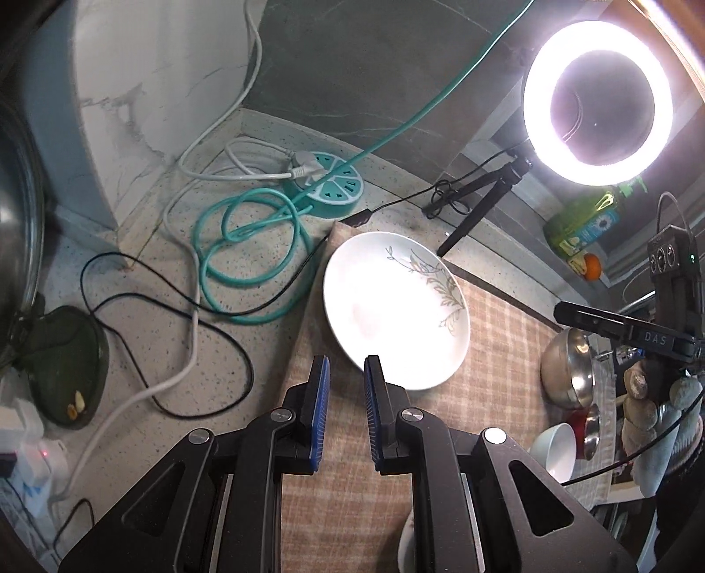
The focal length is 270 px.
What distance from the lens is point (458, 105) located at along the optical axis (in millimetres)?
297

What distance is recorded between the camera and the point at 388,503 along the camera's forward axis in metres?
0.209

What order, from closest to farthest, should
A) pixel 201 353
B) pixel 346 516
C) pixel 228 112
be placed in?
pixel 346 516
pixel 201 353
pixel 228 112

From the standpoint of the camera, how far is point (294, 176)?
0.296m

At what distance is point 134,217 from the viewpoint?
0.711 ft

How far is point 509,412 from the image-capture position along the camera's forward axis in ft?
1.002

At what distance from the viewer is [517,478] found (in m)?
0.049

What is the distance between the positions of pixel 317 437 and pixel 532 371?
1.409 feet

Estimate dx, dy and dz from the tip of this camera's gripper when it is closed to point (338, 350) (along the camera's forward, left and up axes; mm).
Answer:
(126, 9, -21)

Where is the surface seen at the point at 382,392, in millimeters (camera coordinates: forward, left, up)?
(89, -12, -35)

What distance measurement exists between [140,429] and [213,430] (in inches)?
3.13

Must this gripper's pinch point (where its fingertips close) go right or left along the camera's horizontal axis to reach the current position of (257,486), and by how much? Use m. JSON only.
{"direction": "left", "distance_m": 0.021}

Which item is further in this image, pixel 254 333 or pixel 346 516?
pixel 254 333

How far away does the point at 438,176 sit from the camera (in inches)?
16.34

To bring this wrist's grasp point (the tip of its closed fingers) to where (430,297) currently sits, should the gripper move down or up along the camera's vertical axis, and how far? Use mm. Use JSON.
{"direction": "up", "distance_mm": 28}

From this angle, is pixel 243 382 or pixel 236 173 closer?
pixel 243 382

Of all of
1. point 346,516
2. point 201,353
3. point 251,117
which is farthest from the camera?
point 251,117

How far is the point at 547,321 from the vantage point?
490mm

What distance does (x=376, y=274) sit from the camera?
12.29 inches

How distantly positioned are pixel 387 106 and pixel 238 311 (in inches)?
13.62

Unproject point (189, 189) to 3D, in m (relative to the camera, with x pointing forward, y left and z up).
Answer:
(0.308, 0.218, 0.141)

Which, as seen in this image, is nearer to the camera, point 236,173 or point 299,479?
point 299,479

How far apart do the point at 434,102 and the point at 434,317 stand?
0.802 ft

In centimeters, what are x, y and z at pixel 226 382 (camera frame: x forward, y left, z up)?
(23.6, 11.9, -8.8)

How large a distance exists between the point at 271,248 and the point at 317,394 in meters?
0.256

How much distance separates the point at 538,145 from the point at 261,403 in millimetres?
435

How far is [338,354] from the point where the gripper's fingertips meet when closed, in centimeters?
12.7
